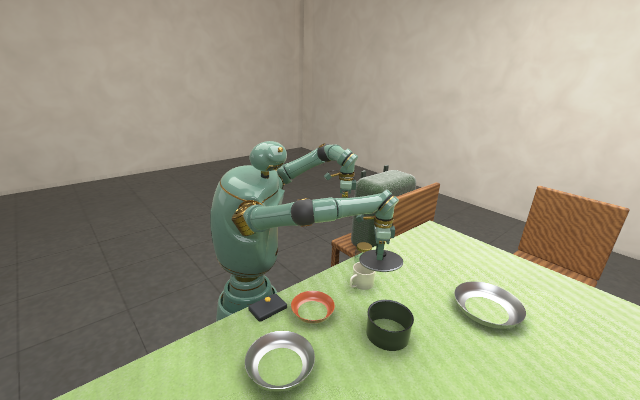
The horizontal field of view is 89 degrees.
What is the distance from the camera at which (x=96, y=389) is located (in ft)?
3.133

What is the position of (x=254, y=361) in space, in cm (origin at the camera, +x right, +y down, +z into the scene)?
(-21.2, 52.2, 105.7)

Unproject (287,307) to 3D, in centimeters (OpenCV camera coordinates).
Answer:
(-12.9, 42.7, 130.1)

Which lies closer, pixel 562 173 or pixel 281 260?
pixel 281 260

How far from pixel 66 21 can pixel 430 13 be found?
4.577m

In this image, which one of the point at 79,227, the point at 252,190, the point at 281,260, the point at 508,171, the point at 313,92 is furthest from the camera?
the point at 313,92

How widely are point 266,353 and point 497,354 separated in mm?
788

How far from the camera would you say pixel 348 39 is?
212.77 inches

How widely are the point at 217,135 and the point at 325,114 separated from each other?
2031 millimetres

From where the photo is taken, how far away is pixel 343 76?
5.674 metres

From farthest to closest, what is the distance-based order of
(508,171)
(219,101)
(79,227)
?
(219,101)
(508,171)
(79,227)

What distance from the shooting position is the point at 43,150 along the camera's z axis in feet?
14.040

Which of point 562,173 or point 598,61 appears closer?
point 598,61

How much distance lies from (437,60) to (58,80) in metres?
4.895

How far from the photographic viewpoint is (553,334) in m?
1.217

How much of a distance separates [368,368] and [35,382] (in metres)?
1.958

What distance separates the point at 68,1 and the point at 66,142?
1733 millimetres

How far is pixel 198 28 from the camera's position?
501.4 cm

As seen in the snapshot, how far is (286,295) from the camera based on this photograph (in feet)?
4.485

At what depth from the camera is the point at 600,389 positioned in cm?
101.2

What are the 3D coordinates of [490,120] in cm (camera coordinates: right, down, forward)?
(208.7, -97.3, 400.4)

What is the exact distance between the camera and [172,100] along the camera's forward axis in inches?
200.71
